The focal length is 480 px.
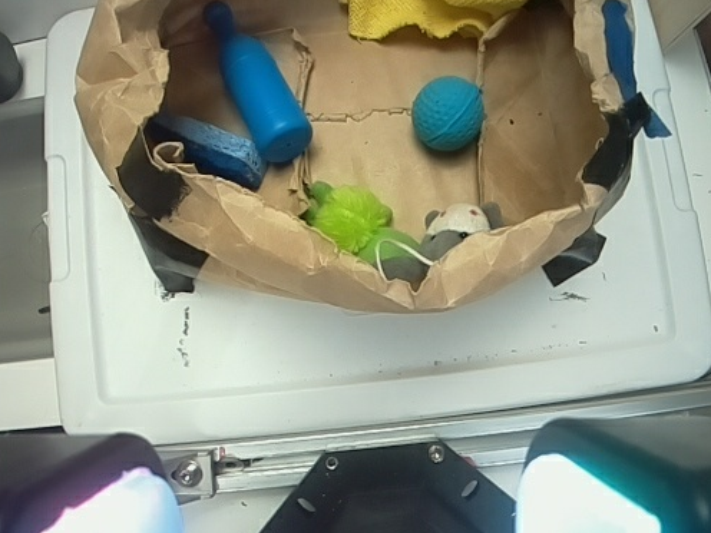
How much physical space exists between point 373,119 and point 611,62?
14.5cm

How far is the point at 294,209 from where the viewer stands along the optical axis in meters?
0.274

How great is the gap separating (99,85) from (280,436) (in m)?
0.212

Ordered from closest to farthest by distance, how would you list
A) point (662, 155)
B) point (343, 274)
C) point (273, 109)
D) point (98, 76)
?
point (343, 274), point (98, 76), point (273, 109), point (662, 155)

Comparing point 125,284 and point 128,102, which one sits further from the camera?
point 125,284

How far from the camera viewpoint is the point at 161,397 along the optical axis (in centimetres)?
28.1

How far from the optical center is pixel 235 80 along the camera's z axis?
10.69 inches

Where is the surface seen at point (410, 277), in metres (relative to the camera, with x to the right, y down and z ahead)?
(0.027, 0.005, 0.236)

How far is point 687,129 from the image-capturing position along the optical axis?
31.6 centimetres

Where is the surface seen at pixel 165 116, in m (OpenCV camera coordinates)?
(-0.111, -0.089, 0.274)

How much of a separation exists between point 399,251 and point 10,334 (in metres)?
0.327

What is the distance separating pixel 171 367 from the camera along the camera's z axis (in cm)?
28.4

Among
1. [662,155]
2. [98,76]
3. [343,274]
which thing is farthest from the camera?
[662,155]

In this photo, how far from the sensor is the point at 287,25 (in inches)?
12.25

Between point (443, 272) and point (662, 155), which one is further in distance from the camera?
point (662, 155)

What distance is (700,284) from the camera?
0.297 m

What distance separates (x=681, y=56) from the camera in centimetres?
32.4

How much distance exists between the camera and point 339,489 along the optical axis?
26.3cm

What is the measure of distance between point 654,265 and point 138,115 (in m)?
0.302

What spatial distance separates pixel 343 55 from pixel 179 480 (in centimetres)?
28.6

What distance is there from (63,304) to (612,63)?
0.323m

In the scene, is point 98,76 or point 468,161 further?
point 468,161

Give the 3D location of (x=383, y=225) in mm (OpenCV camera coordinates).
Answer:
(16, -23, 268)
